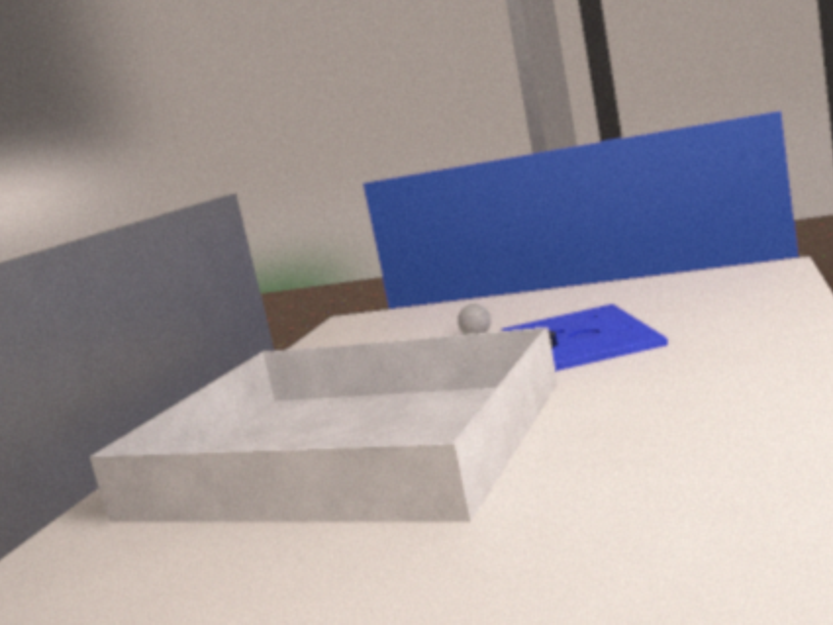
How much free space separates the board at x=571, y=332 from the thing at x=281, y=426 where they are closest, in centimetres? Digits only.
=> 2.8
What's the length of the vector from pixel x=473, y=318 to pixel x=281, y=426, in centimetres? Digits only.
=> 26.7
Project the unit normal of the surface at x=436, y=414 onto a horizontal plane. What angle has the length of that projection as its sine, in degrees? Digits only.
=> 0
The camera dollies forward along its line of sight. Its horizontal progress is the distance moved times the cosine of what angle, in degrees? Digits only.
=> 13
